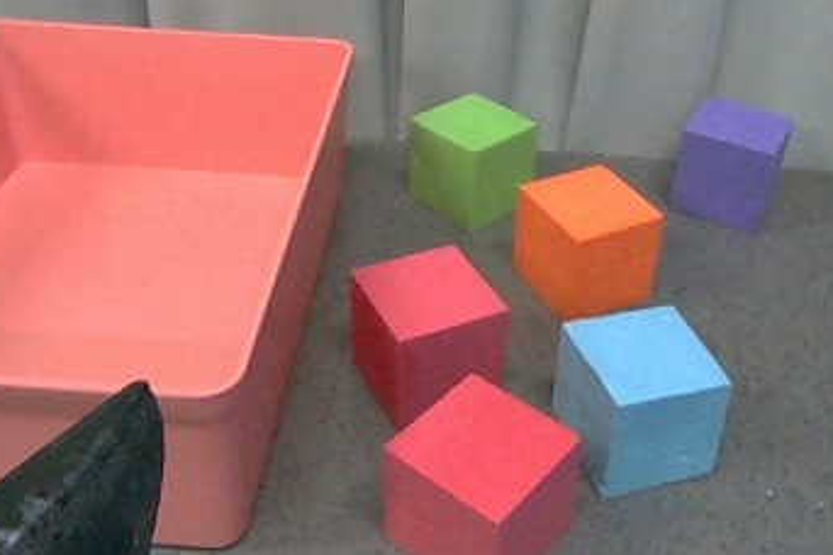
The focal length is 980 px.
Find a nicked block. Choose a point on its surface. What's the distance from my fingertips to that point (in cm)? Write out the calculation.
Where the fingertips would meet: at (570, 419), depth: about 10.2 cm
Nicked block: at (481, 478), depth: about 38.0 cm
Ahead = object depth - fingertip depth = 38.0 - 10.2 = 27.8 cm
Right of the fingertips: about -0.7 cm
Down from the fingertips: about 7.4 cm
Total distance = sqrt(ahead^2 + right^2 + down^2) = sqrt(27.8^2 + (-0.7)^2 + 7.4^2) = 28.8 cm
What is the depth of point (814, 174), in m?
0.729
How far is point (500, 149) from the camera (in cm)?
61.6
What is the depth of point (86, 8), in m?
0.689
